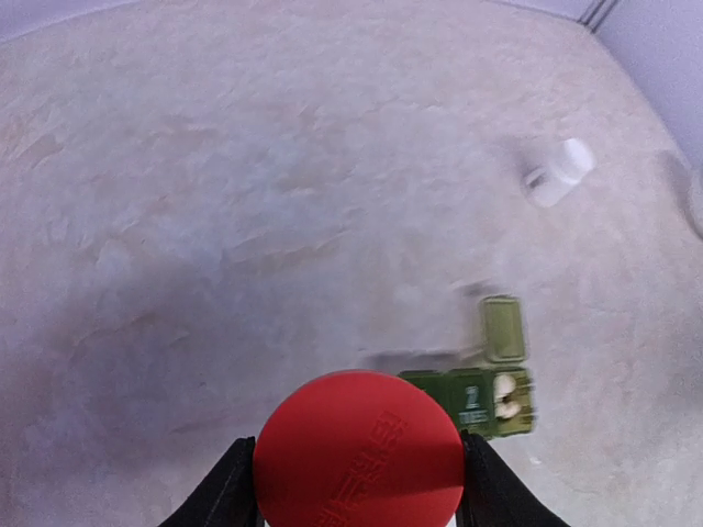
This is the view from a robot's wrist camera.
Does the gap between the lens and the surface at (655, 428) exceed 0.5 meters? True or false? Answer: False
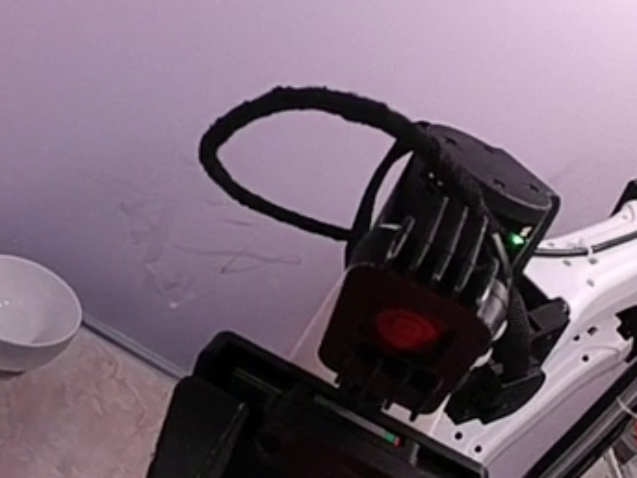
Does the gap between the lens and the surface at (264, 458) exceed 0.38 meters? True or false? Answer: False
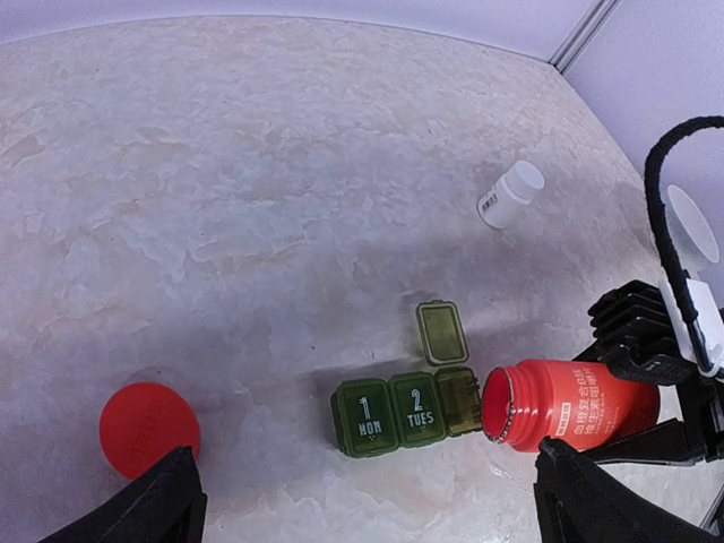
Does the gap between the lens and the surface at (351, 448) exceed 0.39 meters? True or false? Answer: False
